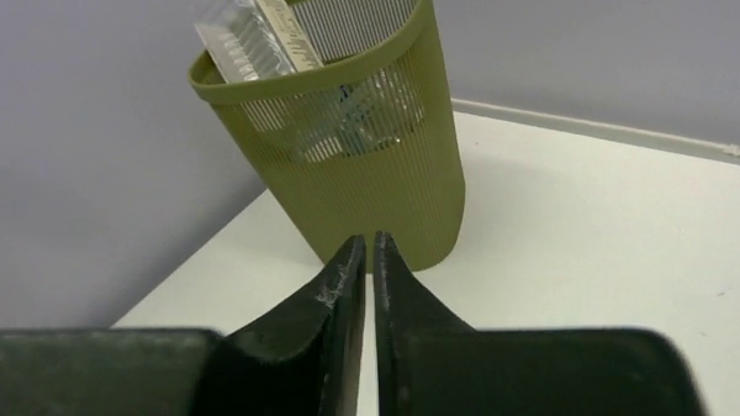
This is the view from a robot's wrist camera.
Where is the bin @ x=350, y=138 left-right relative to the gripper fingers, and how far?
1.1 inches to the left
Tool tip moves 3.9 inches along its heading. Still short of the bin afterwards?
yes
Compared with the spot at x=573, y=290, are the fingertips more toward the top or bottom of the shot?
top
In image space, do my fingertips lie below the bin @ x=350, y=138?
yes
